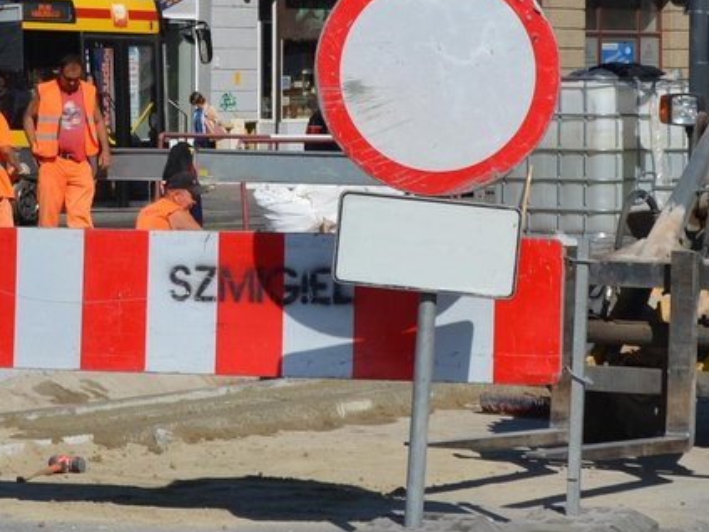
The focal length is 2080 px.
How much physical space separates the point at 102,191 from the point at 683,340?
16451 millimetres

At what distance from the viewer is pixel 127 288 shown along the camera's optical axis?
8366mm

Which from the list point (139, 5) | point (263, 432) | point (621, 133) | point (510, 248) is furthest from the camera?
point (139, 5)

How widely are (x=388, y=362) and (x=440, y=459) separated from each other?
2.26 metres

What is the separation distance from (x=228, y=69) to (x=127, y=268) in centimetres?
2944

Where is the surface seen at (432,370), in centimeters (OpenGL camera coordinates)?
(28, -38, -761)

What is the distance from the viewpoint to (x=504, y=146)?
24.6ft

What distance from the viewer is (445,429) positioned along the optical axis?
38.9 feet

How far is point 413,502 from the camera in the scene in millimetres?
7651

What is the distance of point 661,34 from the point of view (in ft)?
140

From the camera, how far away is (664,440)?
9.05m

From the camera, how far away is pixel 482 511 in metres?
8.79

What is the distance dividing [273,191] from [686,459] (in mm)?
10329

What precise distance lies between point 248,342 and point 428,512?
1001mm

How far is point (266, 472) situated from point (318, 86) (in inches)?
122

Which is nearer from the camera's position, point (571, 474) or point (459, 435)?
point (571, 474)

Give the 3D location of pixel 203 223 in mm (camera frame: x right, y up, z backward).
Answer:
(-1634, 460, -22404)

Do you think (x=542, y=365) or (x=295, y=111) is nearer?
(x=542, y=365)

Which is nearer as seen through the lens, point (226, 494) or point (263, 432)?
point (226, 494)

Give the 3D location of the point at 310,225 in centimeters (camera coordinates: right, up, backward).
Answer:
(-43, 40, -2028)

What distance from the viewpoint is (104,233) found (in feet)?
27.6

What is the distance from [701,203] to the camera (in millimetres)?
10244

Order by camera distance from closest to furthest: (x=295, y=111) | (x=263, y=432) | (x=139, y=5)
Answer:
1. (x=263, y=432)
2. (x=139, y=5)
3. (x=295, y=111)
